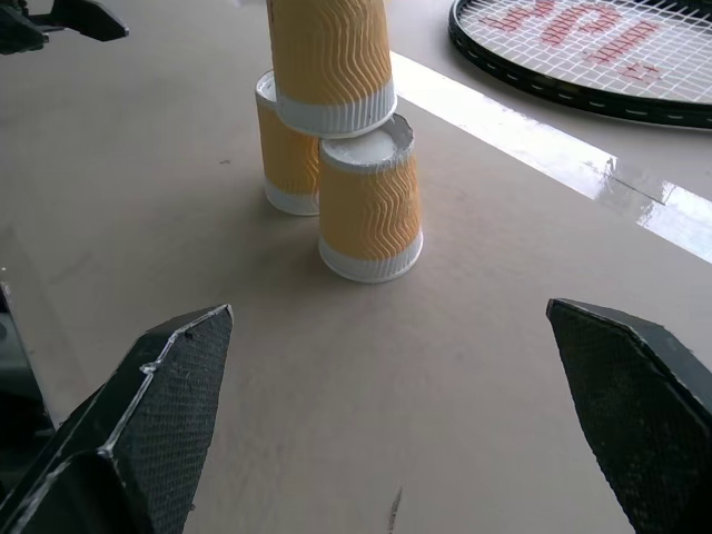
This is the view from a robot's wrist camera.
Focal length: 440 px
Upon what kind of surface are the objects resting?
A flat, greyish-beige surface with a strip of shiny tape
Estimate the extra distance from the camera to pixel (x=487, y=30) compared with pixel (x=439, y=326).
0.211 m
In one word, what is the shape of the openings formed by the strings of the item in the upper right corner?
Square
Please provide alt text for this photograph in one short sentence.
Stacked orange and white paper cups stand near a racket, with dark gripper fingers in the foreground.
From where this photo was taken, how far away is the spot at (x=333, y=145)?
0.241 m
